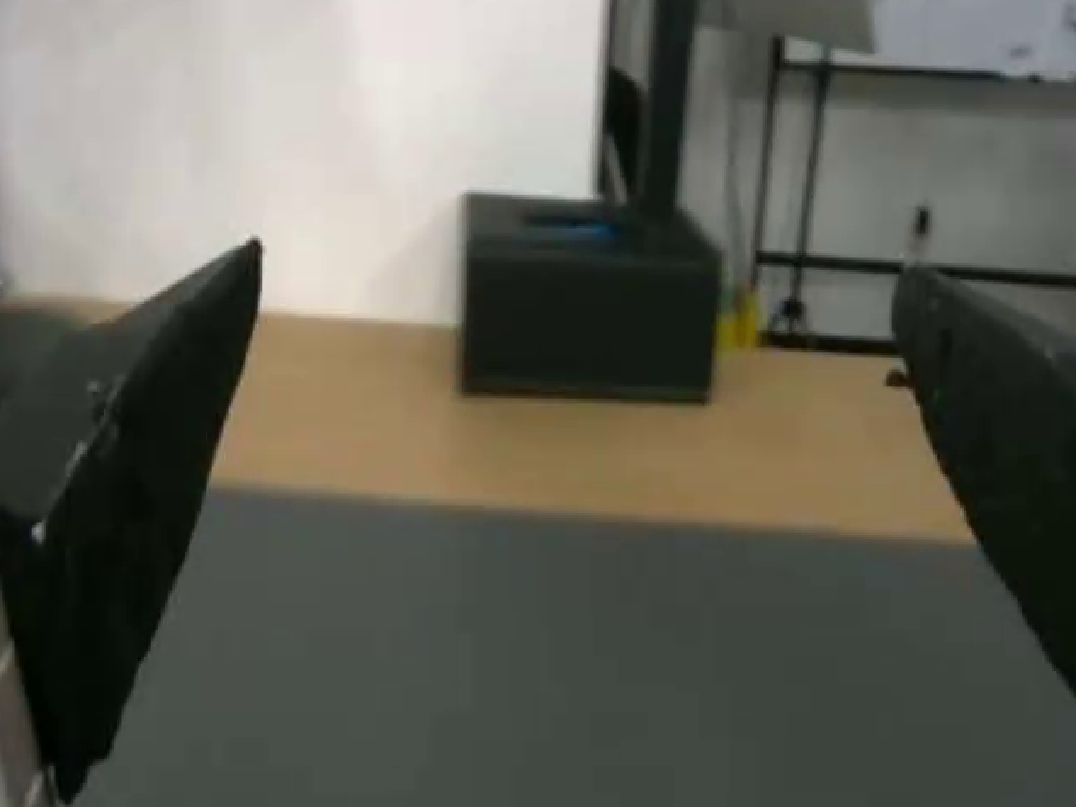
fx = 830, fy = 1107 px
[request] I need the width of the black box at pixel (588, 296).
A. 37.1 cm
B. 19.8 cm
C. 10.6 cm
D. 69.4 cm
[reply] B.
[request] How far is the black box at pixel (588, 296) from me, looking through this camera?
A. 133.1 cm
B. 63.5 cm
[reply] B.
